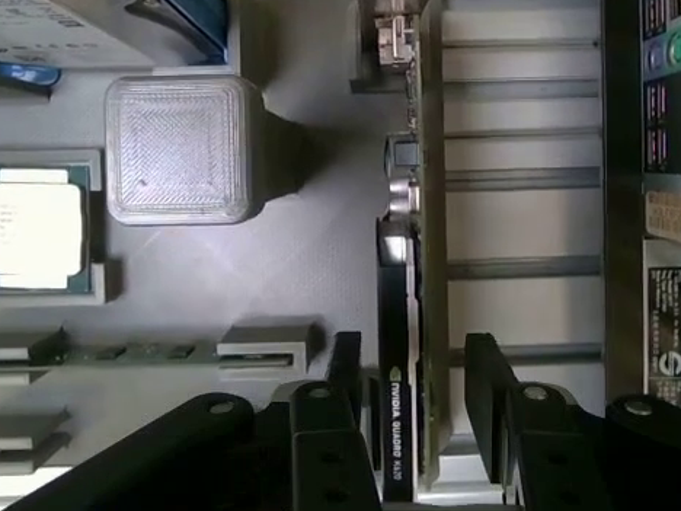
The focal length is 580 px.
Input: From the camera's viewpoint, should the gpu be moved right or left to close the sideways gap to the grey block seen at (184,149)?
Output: left
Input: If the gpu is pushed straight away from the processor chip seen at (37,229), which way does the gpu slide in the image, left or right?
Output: right
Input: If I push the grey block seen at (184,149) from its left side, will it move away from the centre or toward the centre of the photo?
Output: toward the centre
